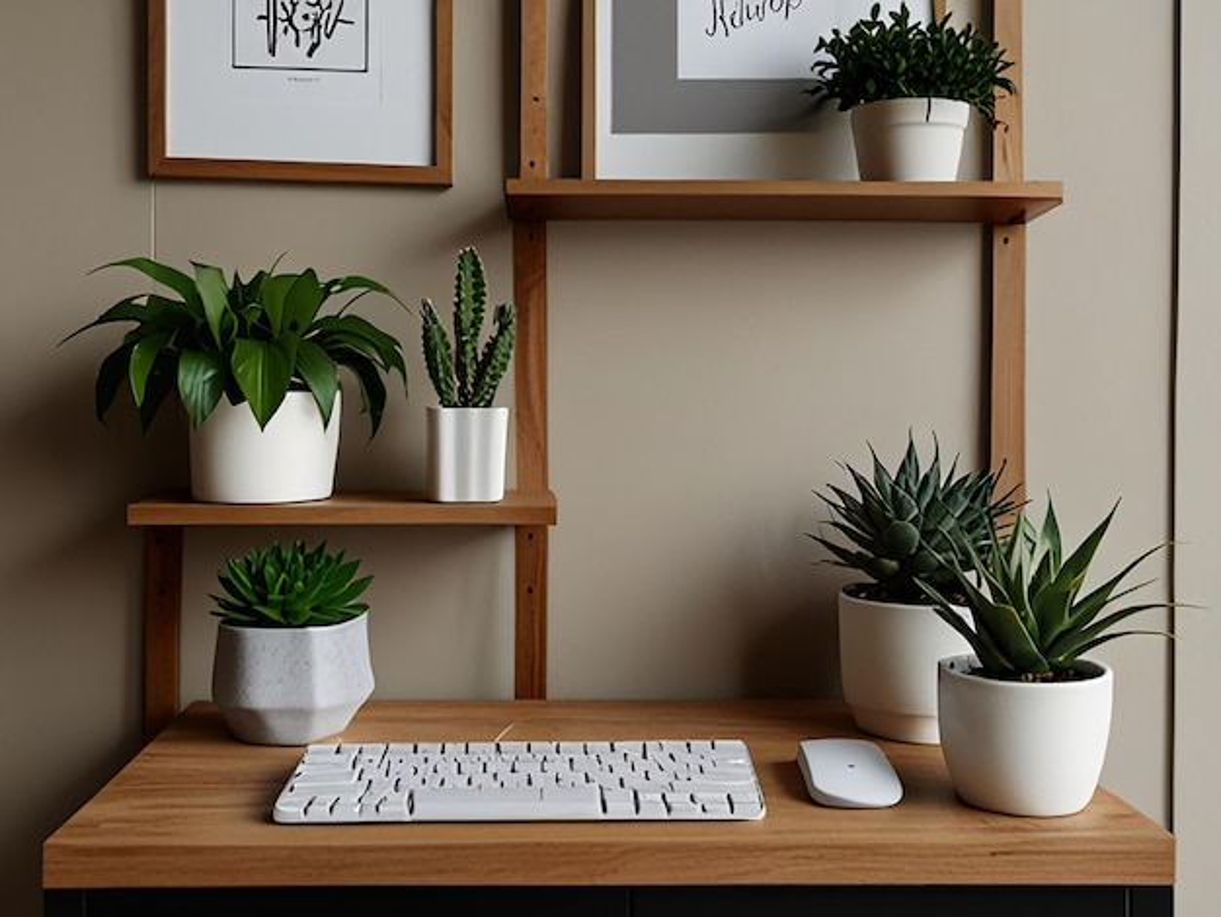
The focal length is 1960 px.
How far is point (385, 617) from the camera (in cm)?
140.8
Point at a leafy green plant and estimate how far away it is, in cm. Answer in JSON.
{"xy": [244, 344], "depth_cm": 124.9}
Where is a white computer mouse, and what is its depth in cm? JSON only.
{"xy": [849, 773], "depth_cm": 117.4}
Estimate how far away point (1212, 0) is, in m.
1.411
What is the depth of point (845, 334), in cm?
141.2
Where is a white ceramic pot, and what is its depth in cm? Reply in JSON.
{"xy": [1024, 738], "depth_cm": 111.3}
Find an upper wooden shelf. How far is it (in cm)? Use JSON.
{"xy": [783, 201], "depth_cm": 133.0}
